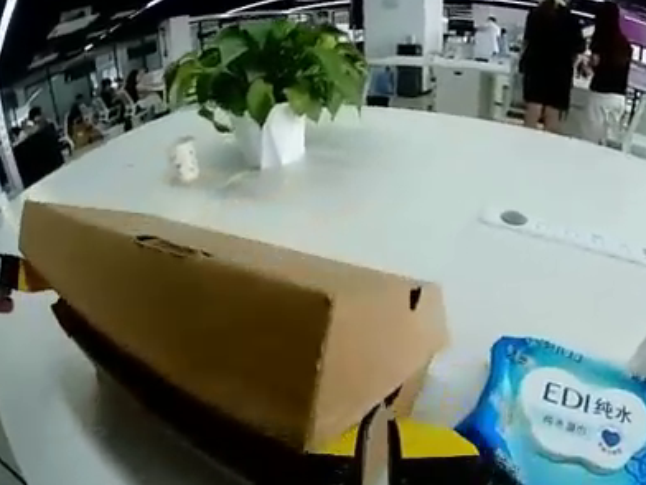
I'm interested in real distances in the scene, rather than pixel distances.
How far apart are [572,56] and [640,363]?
106.63 inches

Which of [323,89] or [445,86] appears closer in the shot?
[323,89]

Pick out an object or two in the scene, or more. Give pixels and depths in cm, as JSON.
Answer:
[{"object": "wet wipes pack", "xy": [595, 428], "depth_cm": 15.1}]

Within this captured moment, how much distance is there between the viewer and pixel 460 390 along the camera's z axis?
0.782 feet

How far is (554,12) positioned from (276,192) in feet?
8.59

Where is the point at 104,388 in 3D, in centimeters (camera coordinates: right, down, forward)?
(-21.9, 13.6, 27.0)

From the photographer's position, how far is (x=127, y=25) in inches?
186.98

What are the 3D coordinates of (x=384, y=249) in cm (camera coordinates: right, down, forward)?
(7.3, 0.9, 40.8)

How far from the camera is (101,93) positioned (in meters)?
4.61

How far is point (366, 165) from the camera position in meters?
0.64

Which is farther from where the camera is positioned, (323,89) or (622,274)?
(323,89)

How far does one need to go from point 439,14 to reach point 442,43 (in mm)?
521

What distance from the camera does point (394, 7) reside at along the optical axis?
4.35 m

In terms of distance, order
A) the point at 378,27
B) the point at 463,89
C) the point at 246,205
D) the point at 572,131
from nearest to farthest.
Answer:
1. the point at 246,205
2. the point at 572,131
3. the point at 463,89
4. the point at 378,27

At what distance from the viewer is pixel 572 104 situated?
2121 millimetres

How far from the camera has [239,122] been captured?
24.18 inches

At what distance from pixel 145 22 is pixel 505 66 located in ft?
20.07

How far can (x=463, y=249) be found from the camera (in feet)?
1.28
